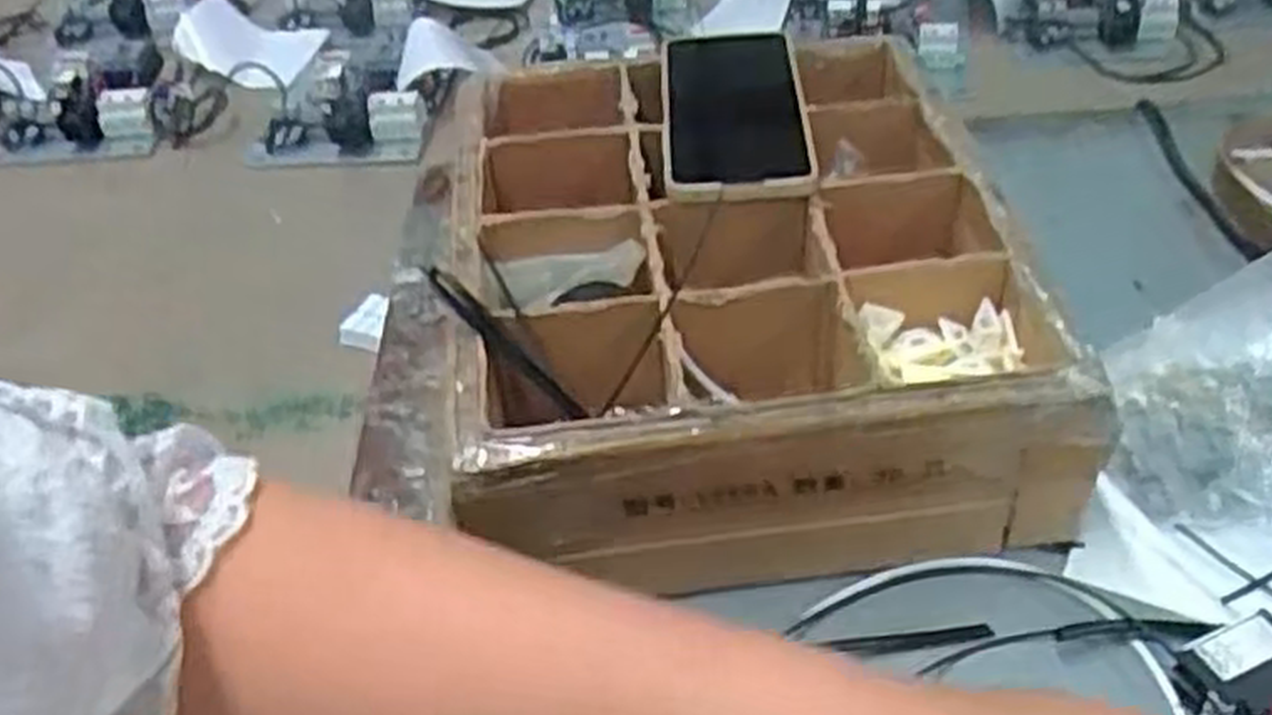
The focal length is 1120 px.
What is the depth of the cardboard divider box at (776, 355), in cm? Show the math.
Endpoints: (452, 394), (1109, 394)
Actual span ≈ 34.7 cm
Apparent span = 1109 − 452 = 657 px
Distance = focal length × actual span / apparent span = 1120 × 34.7 / 657 = 59.2 cm
